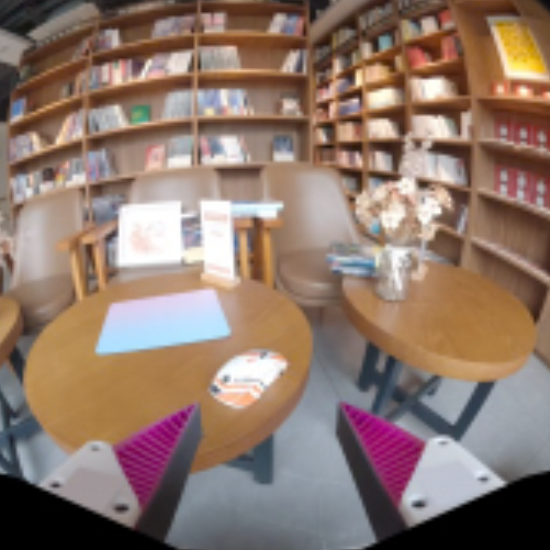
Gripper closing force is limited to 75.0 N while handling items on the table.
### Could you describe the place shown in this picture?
It looks like a reading area or bookshop café, with tall wooden shelves full of books along the walls. Round wooden tables and padded chairs stand on a grey floor, and one table holds a vase of dried-looking flowers. Two gripper fingers with magenta ribbed pads reach in from the bottom.

### Which object has the greater depth, the upright white display at (153, 235) or the light blue mat at (163, 321)?
the upright white display

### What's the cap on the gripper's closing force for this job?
75.0 N

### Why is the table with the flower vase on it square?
It isn't square; the table holding the vase has a round top.

### Let me know the depth of the point at (248, 377).
approx. 370 millimetres

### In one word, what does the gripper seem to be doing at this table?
Tidying

